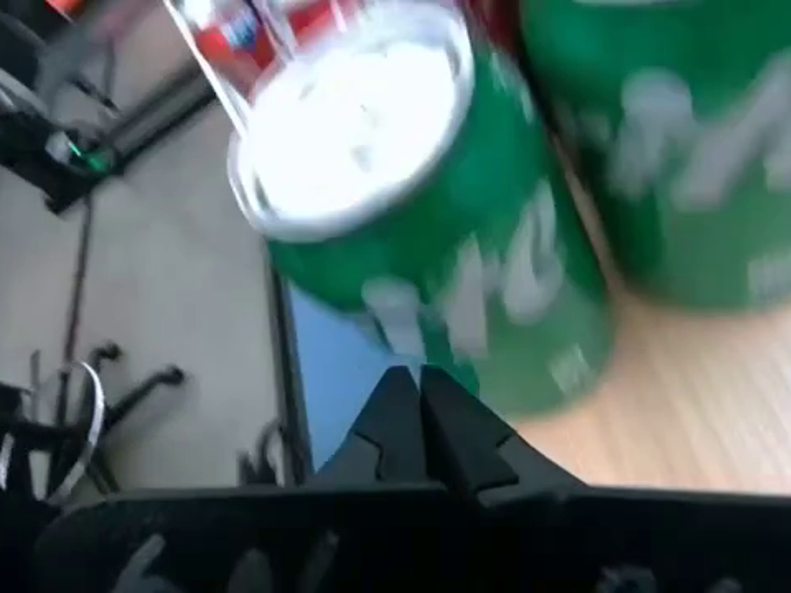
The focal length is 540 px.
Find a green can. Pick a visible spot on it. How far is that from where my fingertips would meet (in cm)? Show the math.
Where the fingertips would meet: at (421, 390), depth ~ 10.9 cm
Green can: at (396, 173), depth ~ 9.1 cm
Ahead = object depth - fingertip depth = 9.1 - 10.9 = -1.8 cm
Right of the fingertips ~ -0.6 cm
Down from the fingertips ~ -4.0 cm
Straight-line distance = sqrt(ahead**2 + right**2 + down**2) = sqrt((-1.8)**2 + (-0.6)**2 + (-4.0)**2) = 4.4 cm
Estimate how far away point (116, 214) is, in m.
2.300
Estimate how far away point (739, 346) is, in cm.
15.6
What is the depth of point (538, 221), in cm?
10.7
